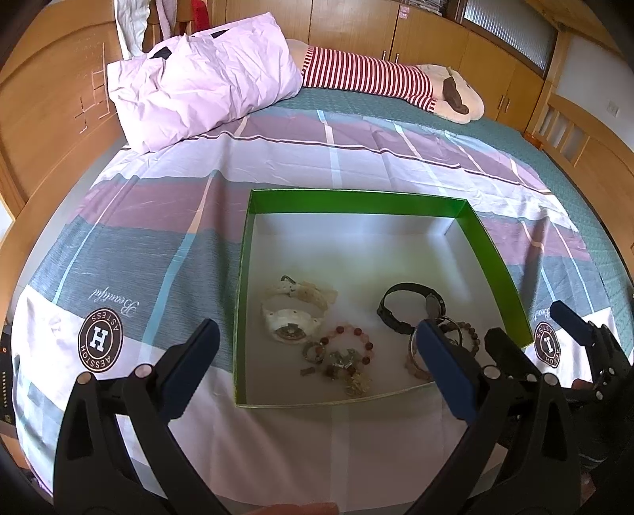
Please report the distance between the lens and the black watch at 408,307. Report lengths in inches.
10.0 in
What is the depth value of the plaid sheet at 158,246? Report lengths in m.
0.270 m
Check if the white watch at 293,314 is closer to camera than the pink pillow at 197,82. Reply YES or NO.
YES
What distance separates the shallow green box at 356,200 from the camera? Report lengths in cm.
26.4 cm
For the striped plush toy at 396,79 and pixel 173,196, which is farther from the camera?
the striped plush toy at 396,79
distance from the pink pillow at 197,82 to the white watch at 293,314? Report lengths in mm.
528 mm
